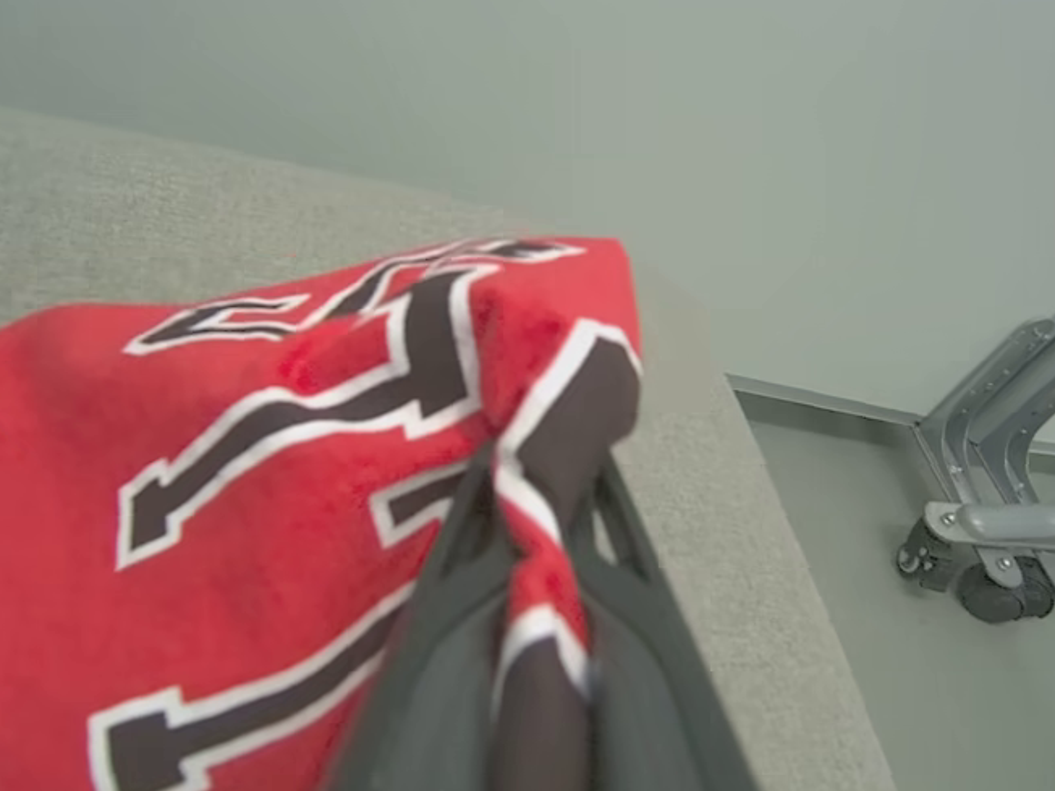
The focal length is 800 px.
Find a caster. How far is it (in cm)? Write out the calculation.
Location: (989, 600)
Edge pixels: (958, 599), (1051, 583)
Apparent span = √((1051 - 958)² + (599 - 583)²) = 94 px
True span ≈ 9.2 cm
Depth = focal length × true span / apparent span = 800 × 9.2 / 94 = 78.3 cm
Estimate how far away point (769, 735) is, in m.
0.215
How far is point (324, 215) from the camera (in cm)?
30.8
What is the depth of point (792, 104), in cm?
62.0
